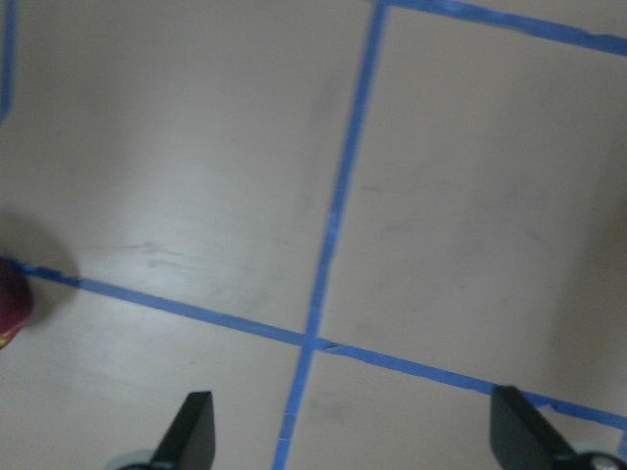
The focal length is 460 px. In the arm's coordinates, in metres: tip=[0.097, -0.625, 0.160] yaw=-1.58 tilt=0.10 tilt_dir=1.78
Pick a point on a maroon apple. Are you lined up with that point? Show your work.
Maroon apple: at (16, 298)
Going straight down, the gripper lands at: (355, 286)
Gap right in the picture ≈ -0.244 m
Gap up in the picture ≈ -0.005 m
Picture right, in the arm's axes = (cos(yaw), sin(yaw)) = (cos(-1.58), sin(-1.58)) = (-0.009, -1.000)
Picture up, in the arm's axes = (-sin(yaw), cos(yaw)) = (1.000, -0.009)
Move = gap right × picture right + gap up × picture up = -0.244 × (-0.009, -1.000) + (-0.005) × (1.000, -0.009) = (-0.003, 0.244) m
Goal = tip + move = (0.097, -0.625) + (-0.003, 0.244) = (0.094, -0.381) m
Distance to move = √((-0.003)² + 0.244²) = 0.244 m
Lined up (within 0.02 m)? 0.244 ≥ 0.02, so no
